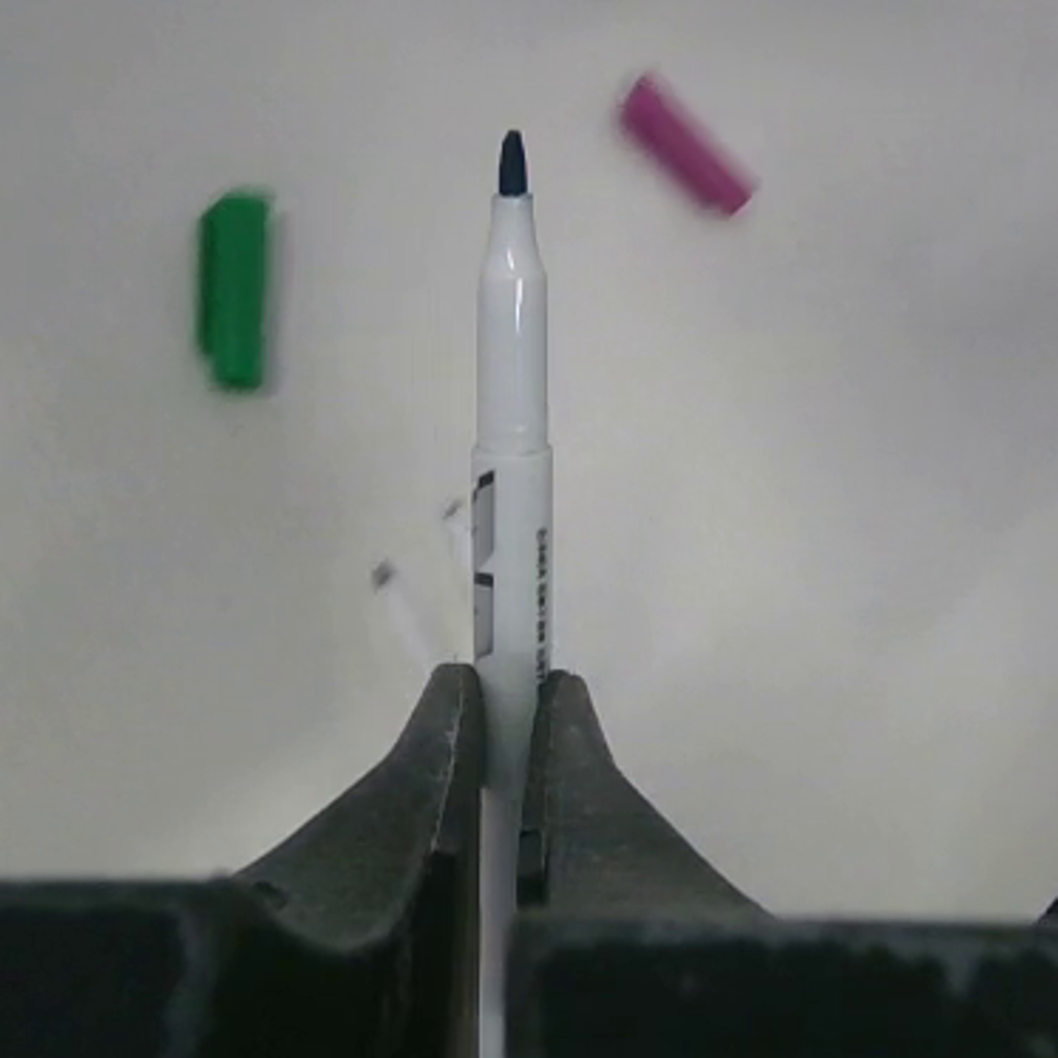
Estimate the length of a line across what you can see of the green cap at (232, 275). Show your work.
True size ≈ 4.2 cm
Edges: (232, 194), (232, 390)
Size in pixels = 390 - 194 = 196 px
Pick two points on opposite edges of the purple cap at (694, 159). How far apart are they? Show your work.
True size ≈ 4.1 cm
Edges: (628, 93), (742, 207)
Size in pixels = sqrt((742 - 628)^2 + (207 - 93)^2) = 161 px
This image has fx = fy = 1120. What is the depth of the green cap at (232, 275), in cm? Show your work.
Depth = focal length * true size / size in pixels = 1120 * 4.2 / 196 = 24.0 cm
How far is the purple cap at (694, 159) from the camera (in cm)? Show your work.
Depth = focal length * true size / size in pixels = 1120 * 4.1 / 161 = 28.5 cm
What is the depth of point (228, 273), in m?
0.23
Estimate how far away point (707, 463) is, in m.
0.28
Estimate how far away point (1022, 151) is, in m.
0.35
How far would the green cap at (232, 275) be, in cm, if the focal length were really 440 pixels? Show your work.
Depth = focal length * true size / size in pixels = 440 * 4.2 / 196 = 9.4 cm
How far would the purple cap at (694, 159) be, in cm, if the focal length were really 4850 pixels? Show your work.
Depth = focal length * true size / size in pixels = 4850 * 4.1 / 161 = 123.5 cm
